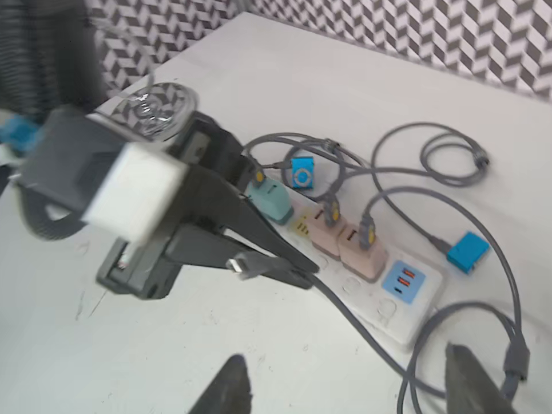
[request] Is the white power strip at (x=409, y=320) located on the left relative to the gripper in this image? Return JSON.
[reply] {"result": false}
